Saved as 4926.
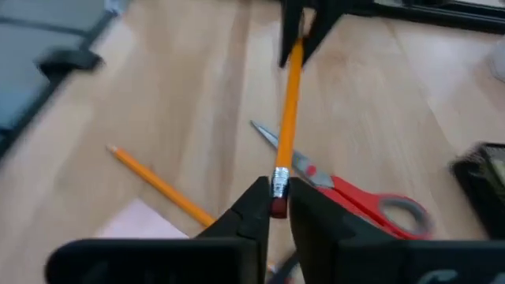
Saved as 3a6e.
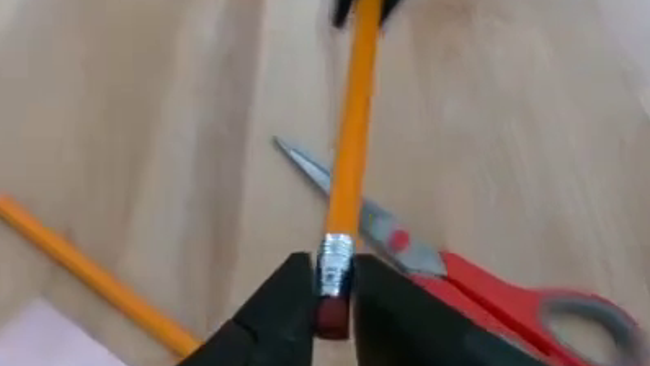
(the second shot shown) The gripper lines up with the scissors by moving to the right.
